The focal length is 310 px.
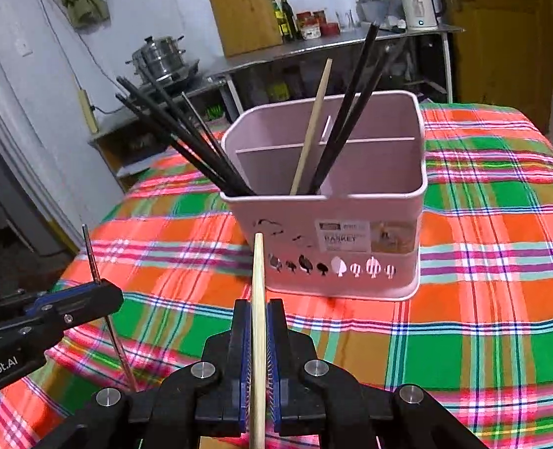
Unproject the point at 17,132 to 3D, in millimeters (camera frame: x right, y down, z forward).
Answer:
(-1061, -395, 881)

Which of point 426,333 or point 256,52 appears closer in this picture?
point 426,333

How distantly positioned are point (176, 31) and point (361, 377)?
177.0 cm

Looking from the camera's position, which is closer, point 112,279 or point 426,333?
point 426,333

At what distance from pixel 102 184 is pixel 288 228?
1.451 meters

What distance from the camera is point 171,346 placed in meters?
0.261

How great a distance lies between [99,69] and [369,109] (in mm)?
1704

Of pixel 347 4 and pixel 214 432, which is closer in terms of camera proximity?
pixel 214 432

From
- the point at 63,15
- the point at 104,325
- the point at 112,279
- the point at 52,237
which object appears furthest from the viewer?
the point at 52,237

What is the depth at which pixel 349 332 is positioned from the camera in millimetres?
228

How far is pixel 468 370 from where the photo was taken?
171 mm

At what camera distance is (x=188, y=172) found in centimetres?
50.3

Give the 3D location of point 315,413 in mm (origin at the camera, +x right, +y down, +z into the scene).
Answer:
(10, 46, 64)

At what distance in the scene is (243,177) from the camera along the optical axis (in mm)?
251

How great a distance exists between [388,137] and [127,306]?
12.54 inches

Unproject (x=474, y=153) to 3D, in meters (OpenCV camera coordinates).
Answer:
(0.258, -0.092, 0.329)

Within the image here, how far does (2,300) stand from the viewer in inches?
5.05

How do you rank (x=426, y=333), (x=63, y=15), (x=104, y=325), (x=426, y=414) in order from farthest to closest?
(x=63, y=15) → (x=104, y=325) → (x=426, y=333) → (x=426, y=414)

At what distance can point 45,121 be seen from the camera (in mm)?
988

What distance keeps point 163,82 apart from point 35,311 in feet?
4.390

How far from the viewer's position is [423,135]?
17.5 cm

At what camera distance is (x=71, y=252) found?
135.6cm

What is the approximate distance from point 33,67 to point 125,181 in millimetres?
805
